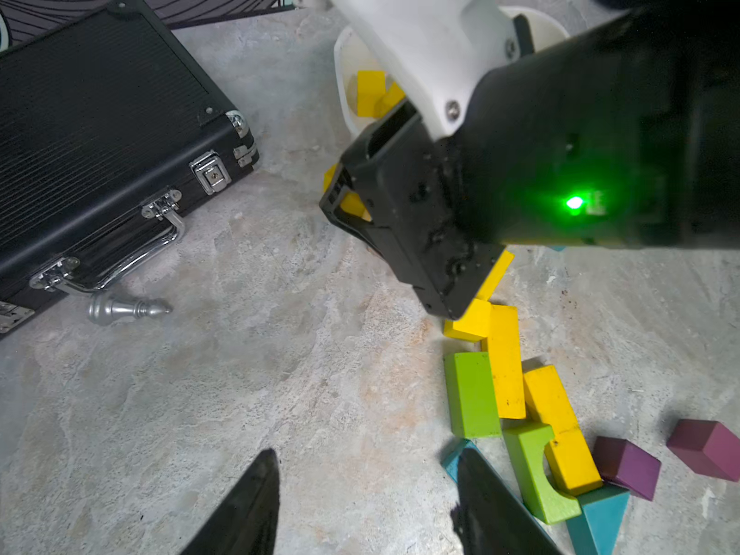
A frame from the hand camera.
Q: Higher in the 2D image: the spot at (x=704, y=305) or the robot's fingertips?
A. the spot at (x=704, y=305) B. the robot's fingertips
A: A. the spot at (x=704, y=305)
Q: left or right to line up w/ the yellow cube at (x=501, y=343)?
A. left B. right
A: B. right
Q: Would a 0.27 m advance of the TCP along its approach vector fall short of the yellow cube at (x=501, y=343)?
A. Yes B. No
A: B. No
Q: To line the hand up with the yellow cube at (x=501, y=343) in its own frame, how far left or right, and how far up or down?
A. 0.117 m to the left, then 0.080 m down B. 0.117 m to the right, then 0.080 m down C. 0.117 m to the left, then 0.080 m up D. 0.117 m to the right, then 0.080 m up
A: B. 0.117 m to the right, then 0.080 m down
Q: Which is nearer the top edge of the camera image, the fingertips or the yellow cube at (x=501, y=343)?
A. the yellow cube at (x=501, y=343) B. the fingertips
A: A. the yellow cube at (x=501, y=343)
